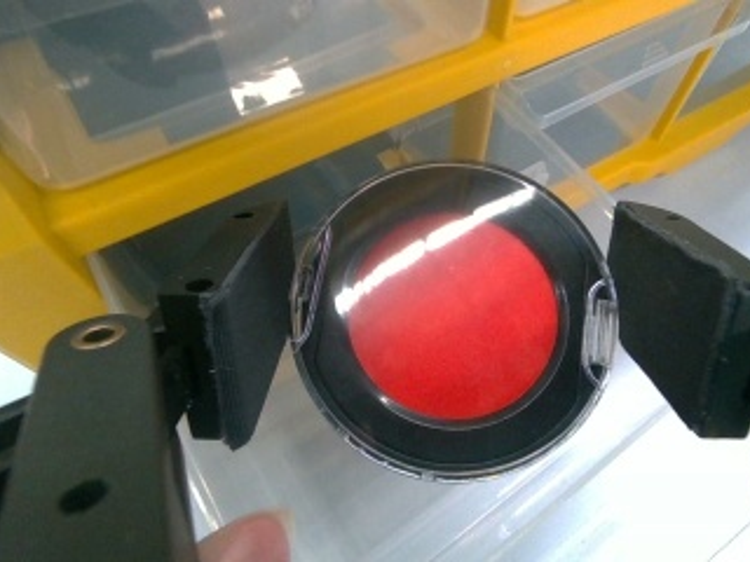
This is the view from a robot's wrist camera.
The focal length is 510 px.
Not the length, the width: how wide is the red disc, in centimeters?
3.6
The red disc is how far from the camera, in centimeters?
9.0
